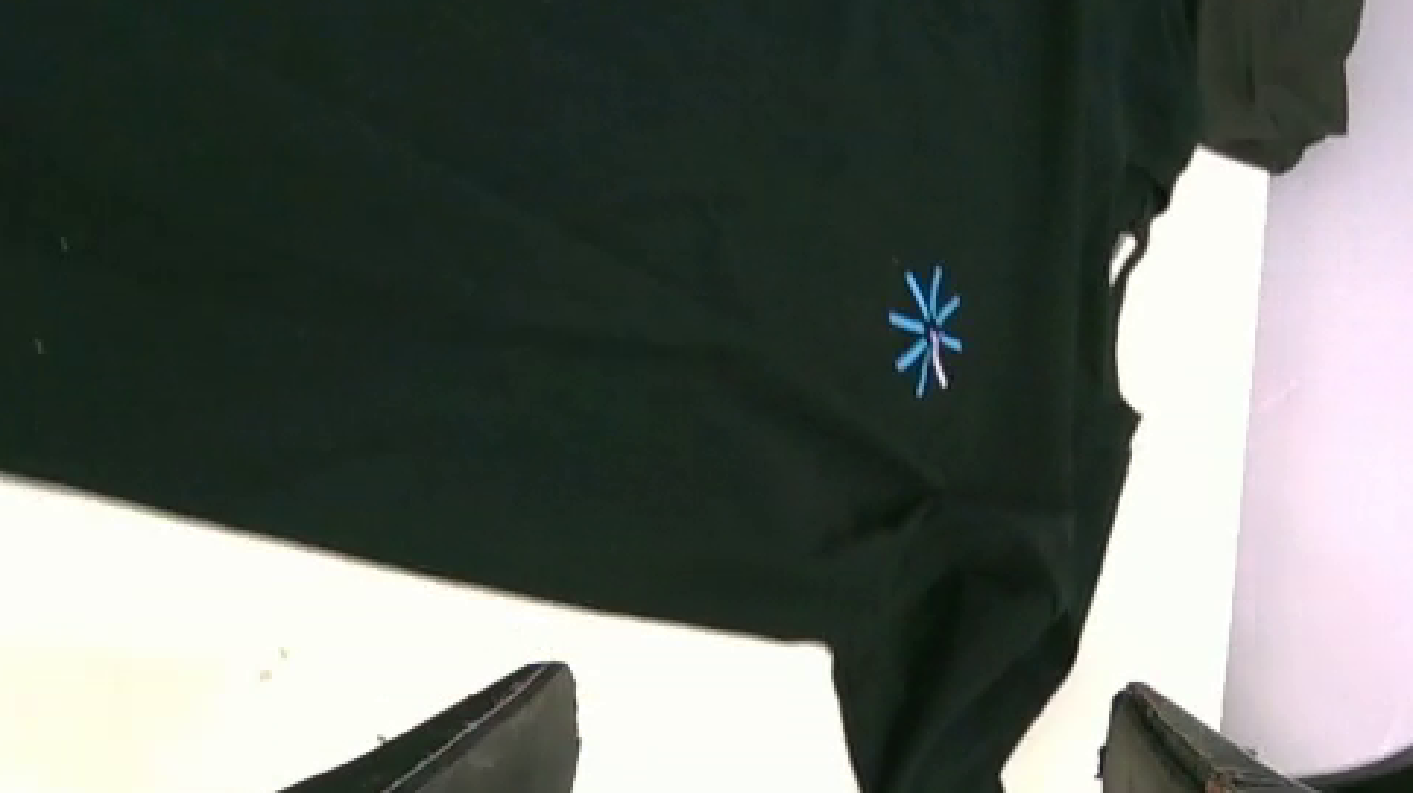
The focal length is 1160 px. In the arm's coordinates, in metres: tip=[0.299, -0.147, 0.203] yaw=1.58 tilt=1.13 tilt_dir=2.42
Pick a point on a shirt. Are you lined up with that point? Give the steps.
Shirt: pixel (530, 203)
Going straight down, the gripper lands at: (185, 564)
Gap right in the image: about 0.095 m
Gap up in the image: about 0.091 m
Image right, in the arm's axes = (cos(yaw), sin(yaw)) = (cos(1.58), sin(1.58)) = (-0.009, 1.000)
Image up, in the arm's axes = (-sin(yaw), cos(yaw)) = (-1.000, -0.009)
Move = gap right * image right + gap up * image up = 0.095 * (-0.009, 1.000) + 0.091 * (-1.000, -0.009) = (-0.092, 0.094) m
New position = tip + move = (0.299, -0.147) + (-0.092, 0.094) = (0.207, -0.053) m
Distance to move = sqrt((-0.092)^2 + 0.094^2) = 0.132 m
Lined up (within 0.02 m)? 0.132 >= 0.02, so no
